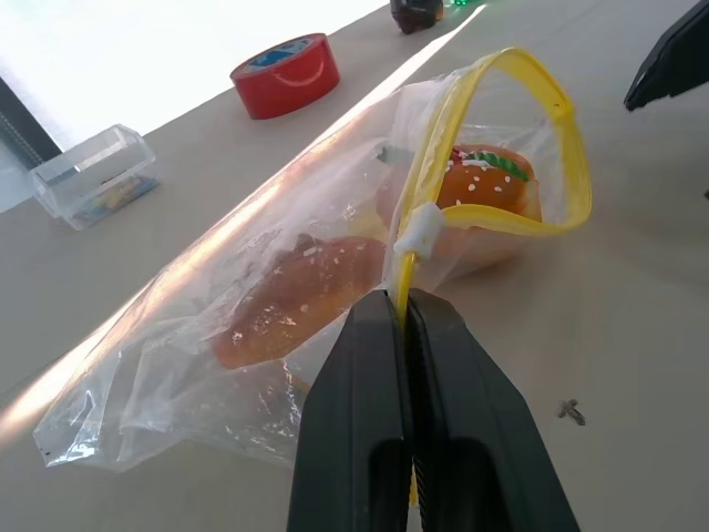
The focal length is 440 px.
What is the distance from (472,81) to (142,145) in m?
0.408

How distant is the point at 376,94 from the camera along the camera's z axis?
41.7 centimetres

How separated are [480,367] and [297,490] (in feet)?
0.108

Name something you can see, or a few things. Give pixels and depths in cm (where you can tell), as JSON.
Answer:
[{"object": "clear plastic bag", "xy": [198, 356]}, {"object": "yellow seal strip", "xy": [571, 144], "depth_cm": 17.3}]

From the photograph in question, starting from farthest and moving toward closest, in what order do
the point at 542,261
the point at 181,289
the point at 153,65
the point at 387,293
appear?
1. the point at 153,65
2. the point at 181,289
3. the point at 542,261
4. the point at 387,293

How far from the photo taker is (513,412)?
0.211ft

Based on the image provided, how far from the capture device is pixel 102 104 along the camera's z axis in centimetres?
75.0

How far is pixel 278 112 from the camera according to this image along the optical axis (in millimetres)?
468

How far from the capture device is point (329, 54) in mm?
474

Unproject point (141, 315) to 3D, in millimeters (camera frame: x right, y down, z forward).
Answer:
(-122, 25, 250)

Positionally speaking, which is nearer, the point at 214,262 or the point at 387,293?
the point at 387,293

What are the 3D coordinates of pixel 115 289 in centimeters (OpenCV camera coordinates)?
(-16.0, 1.3, 29.4)

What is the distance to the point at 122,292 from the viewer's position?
0.944 ft

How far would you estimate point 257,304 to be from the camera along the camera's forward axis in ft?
0.601

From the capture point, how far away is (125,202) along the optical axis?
1.356 ft

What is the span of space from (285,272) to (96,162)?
395mm

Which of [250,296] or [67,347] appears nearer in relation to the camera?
[250,296]

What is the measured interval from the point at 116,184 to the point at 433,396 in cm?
41.6
